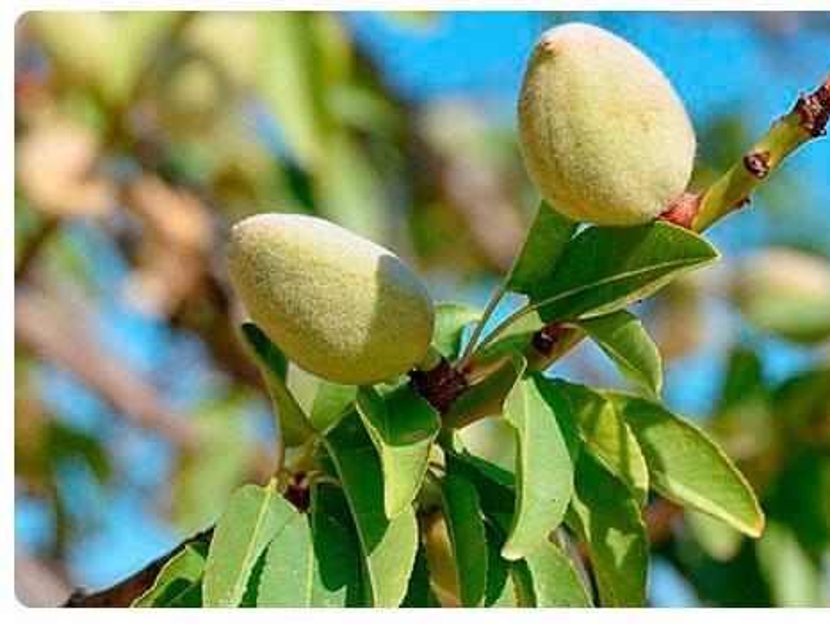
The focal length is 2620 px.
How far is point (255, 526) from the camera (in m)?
0.423
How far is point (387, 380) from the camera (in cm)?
44.2
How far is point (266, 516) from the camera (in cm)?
42.7
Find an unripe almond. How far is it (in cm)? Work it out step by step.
Location: (330, 298)
Endpoints: (232, 236), (423, 355)
Span in pixels = sqrt((423 - 232)^2 + (355 - 236)^2) = 225 px
Real span ≈ 3.7 cm
Distance = focal length * real span / span in pixels = 2620 * 3.7 / 225 = 43.1 cm
